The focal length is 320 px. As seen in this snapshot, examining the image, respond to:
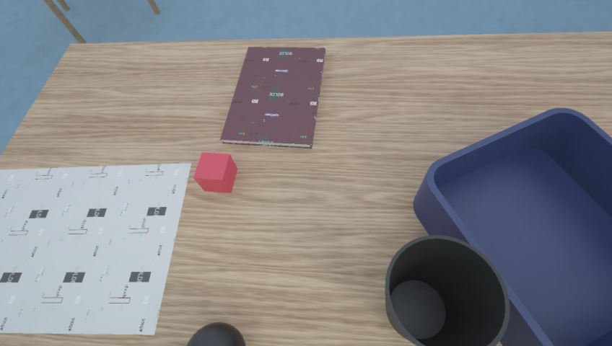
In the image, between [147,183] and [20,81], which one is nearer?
[147,183]

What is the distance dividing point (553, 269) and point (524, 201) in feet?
0.253

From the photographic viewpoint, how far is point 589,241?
34.4cm

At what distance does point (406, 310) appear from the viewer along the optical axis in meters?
0.326

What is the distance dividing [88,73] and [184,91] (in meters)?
0.188

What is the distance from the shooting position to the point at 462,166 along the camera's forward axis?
36.4 centimetres

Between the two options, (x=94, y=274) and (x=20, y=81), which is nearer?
(x=94, y=274)

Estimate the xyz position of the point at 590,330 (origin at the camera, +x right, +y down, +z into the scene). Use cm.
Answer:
(26.8, 14.8, 30.5)

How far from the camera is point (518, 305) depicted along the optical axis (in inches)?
10.30

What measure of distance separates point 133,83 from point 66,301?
0.335 meters

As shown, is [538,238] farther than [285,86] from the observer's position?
No

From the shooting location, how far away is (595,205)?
36.1 centimetres

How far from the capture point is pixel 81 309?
1.181ft

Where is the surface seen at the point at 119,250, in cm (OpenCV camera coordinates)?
(-22.4, 9.3, 39.0)

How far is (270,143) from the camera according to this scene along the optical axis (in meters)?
0.440

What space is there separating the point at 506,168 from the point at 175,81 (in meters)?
0.494

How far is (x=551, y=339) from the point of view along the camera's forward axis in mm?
304

